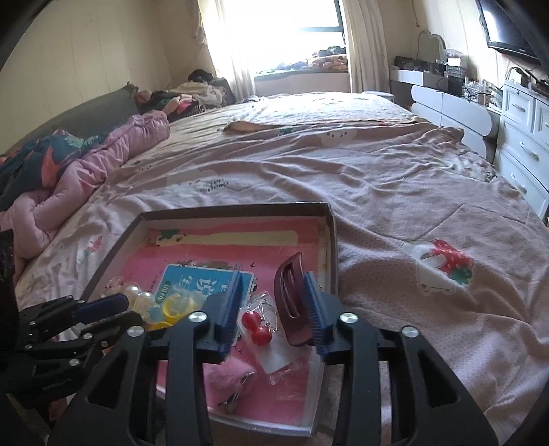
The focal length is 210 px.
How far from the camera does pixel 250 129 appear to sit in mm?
690

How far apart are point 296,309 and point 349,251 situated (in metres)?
0.087

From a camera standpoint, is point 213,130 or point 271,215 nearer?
point 271,215

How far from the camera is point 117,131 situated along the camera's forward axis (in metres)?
0.796

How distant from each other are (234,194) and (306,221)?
0.161m

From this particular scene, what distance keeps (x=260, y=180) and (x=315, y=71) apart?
2525 mm

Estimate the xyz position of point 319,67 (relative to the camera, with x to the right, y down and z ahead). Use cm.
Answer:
(58.5, -193.7, 200.6)

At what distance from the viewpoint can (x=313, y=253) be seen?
0.756 ft

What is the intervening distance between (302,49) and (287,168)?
2873 millimetres

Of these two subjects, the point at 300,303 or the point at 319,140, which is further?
the point at 319,140

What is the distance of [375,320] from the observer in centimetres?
15.4

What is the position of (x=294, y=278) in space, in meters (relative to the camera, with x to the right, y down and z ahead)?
(0.019, 0.045, 0.176)

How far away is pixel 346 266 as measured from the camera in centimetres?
19.3

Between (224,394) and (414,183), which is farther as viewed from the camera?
(414,183)

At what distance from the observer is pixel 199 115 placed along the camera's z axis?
1424 millimetres

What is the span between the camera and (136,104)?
158.1cm

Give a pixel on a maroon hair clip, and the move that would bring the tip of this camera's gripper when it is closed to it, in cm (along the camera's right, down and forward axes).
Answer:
(292,302), offset (1.5, 2.6, 3.4)

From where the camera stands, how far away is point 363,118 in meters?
0.616
